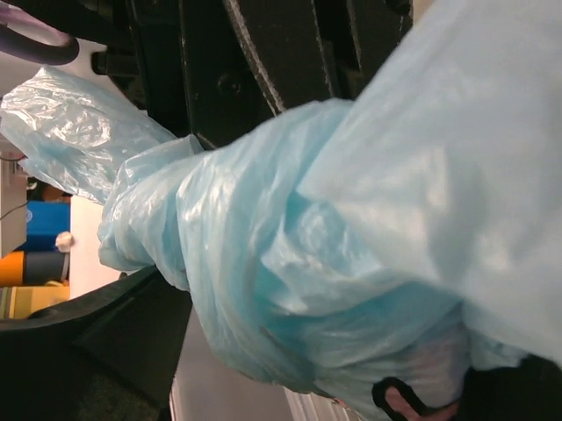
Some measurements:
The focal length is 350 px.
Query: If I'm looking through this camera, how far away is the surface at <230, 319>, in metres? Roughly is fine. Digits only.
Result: 0.06
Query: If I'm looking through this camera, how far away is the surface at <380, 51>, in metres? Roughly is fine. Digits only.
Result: 0.07
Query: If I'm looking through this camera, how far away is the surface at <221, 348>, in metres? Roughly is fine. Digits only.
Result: 0.07
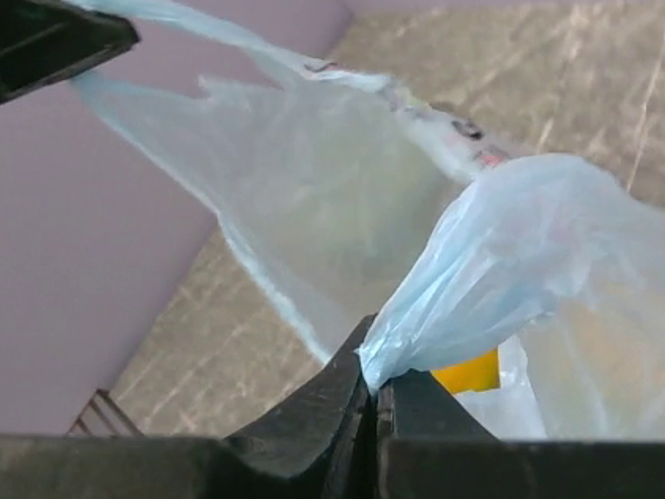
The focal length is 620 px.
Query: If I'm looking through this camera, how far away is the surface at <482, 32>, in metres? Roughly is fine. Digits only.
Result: 0.78
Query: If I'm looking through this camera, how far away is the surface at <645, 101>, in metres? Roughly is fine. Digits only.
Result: 0.57
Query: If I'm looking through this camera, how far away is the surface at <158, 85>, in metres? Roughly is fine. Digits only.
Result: 0.88
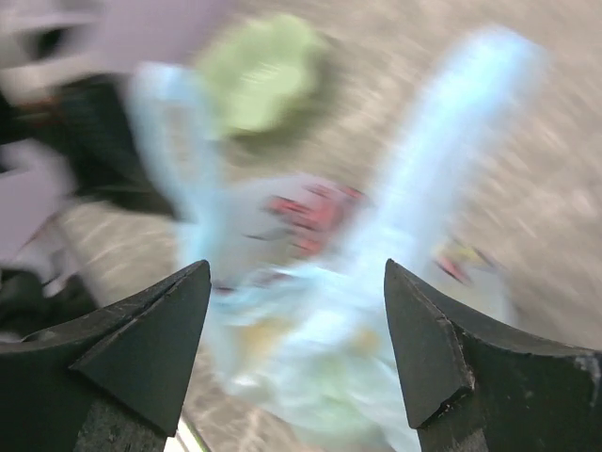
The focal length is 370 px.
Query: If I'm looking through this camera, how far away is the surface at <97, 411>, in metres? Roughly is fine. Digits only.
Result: 0.07
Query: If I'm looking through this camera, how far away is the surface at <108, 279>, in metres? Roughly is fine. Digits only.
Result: 0.59
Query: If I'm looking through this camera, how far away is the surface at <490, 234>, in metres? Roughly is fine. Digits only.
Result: 0.37
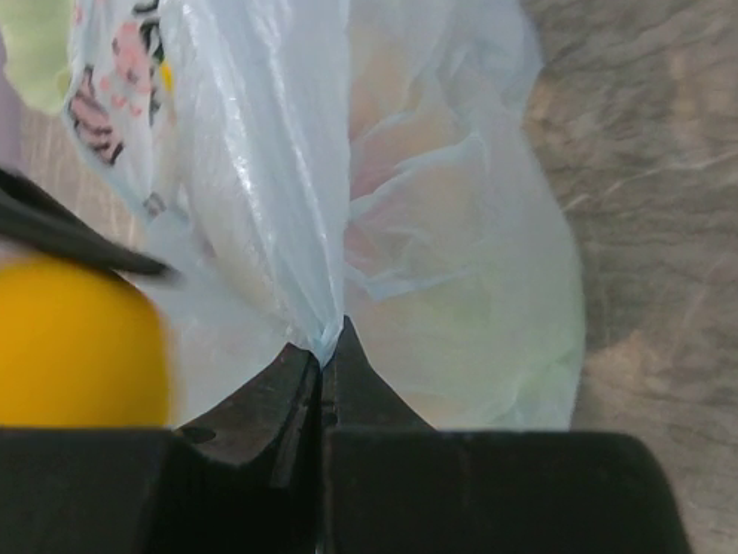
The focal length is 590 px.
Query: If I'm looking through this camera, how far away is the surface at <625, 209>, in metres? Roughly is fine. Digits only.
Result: 0.24
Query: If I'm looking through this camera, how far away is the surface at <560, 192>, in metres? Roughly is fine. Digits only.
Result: 0.25
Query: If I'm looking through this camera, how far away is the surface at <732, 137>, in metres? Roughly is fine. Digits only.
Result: 0.21
